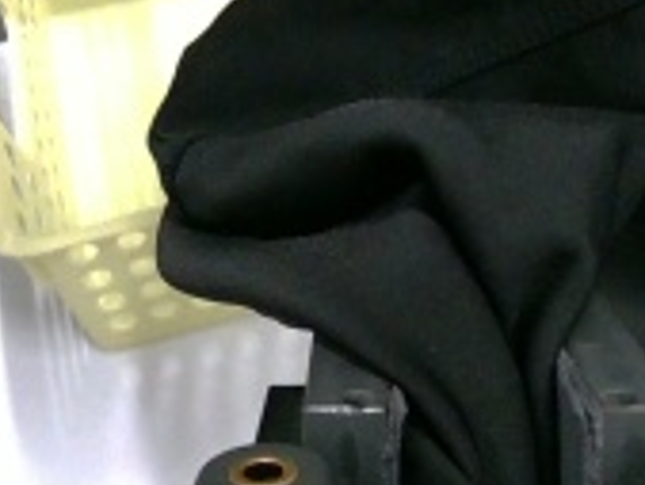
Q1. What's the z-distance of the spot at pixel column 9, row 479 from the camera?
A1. 29.0 cm.

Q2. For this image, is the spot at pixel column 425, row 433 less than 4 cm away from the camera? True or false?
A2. False.

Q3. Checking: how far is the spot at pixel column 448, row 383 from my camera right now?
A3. 8.9 cm.

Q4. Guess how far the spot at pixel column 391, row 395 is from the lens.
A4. 8.7 cm.

